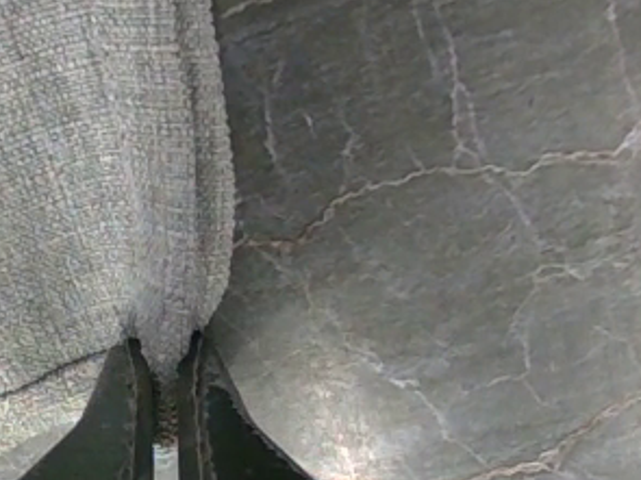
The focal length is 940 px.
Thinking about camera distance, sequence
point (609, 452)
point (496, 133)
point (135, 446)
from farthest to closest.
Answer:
point (609, 452) → point (496, 133) → point (135, 446)

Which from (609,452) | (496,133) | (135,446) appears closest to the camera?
(135,446)

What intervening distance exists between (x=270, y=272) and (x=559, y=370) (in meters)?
0.04

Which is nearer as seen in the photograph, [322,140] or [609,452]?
[322,140]

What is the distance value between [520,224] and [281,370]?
0.04 metres

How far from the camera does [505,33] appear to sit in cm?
11.8

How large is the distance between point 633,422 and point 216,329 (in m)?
0.07

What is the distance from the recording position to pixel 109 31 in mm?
118

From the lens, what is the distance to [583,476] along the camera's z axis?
0.16 meters

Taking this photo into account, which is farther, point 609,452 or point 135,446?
point 609,452

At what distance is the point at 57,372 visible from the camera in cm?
14.9

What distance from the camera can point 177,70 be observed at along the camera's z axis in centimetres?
12.0

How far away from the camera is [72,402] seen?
0.15 metres

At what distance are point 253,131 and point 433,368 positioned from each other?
48 mm

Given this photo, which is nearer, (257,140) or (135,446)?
(135,446)

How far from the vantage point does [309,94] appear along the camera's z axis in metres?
0.12

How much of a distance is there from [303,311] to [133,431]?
0.04 metres

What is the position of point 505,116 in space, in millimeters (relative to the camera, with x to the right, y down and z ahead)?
(23, -16, 123)

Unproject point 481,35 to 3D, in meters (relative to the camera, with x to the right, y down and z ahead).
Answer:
(0.019, -0.025, 0.118)

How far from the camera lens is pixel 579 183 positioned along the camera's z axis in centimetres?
12.8

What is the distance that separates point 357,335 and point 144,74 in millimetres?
52

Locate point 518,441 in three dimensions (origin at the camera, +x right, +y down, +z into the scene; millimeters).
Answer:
(30, 32, 154)

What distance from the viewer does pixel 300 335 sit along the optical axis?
0.14 meters
